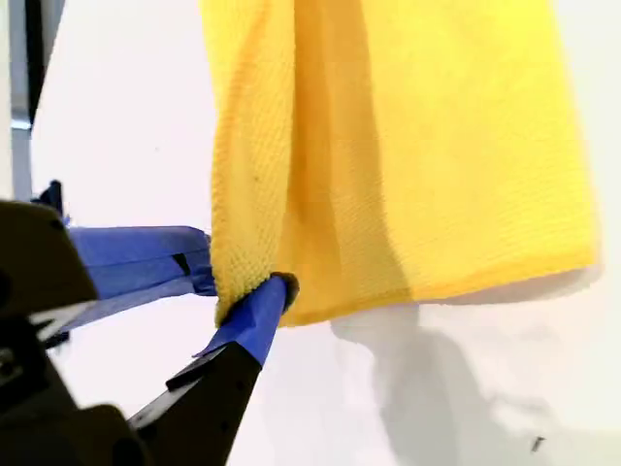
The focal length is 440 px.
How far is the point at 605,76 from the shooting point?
127mm

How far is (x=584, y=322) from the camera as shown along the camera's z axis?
0.437 ft

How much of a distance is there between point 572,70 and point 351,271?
102 millimetres

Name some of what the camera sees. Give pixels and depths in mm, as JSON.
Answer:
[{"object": "towel", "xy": [416, 145], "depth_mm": 164}]

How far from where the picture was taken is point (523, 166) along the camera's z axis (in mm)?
139

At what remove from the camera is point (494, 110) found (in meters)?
0.14

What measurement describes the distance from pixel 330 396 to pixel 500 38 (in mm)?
161

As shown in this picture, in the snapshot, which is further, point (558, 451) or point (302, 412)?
point (302, 412)

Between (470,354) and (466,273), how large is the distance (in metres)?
0.03

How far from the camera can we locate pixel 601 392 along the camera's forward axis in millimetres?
131

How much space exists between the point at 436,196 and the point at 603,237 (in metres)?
0.05

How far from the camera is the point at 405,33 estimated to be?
16.3 cm

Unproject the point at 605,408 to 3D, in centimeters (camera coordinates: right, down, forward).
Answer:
(8.7, 5.2, 13.0)

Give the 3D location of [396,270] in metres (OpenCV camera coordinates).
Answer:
(0.032, 0.015, 0.169)

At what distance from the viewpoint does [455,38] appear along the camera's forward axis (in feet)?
0.49

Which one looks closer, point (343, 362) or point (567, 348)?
point (567, 348)

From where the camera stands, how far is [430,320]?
16.5 centimetres
